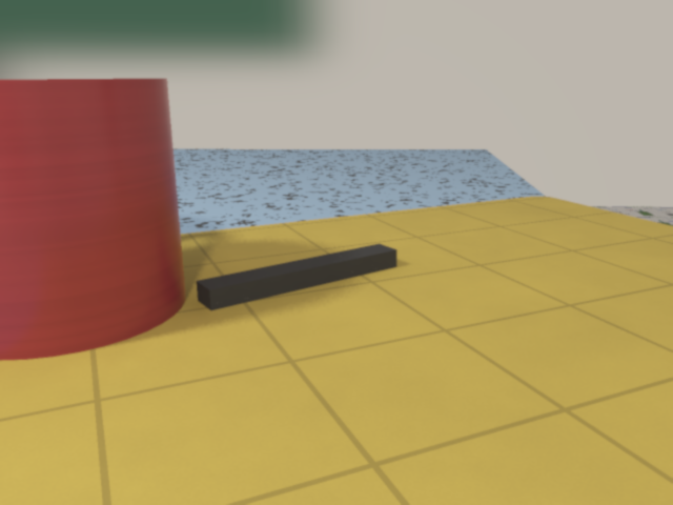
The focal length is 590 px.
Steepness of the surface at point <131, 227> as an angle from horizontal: 90 deg
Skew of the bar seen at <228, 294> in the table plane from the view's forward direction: 56 deg
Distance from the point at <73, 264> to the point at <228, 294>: 61 mm
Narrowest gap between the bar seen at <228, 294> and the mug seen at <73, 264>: 5 mm
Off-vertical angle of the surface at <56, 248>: 0 deg
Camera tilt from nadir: 74 deg
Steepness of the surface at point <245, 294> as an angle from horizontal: 90 deg
